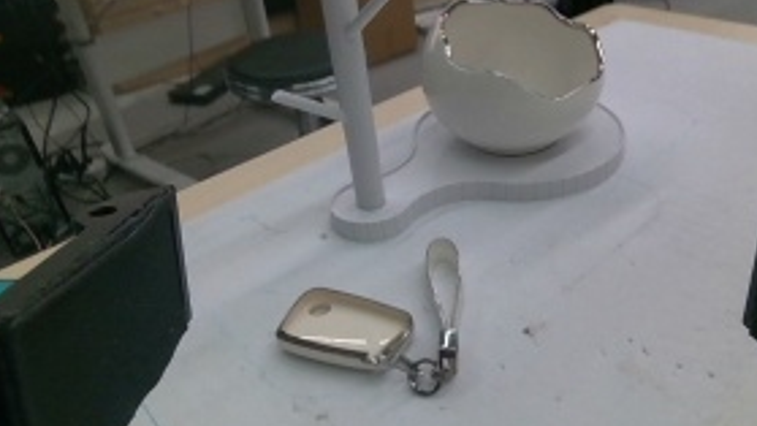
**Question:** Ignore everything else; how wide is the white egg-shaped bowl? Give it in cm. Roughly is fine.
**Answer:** around 12 centimetres

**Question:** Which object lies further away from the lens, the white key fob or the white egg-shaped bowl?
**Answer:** the white egg-shaped bowl

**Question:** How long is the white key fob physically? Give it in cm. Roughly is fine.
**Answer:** around 7 centimetres

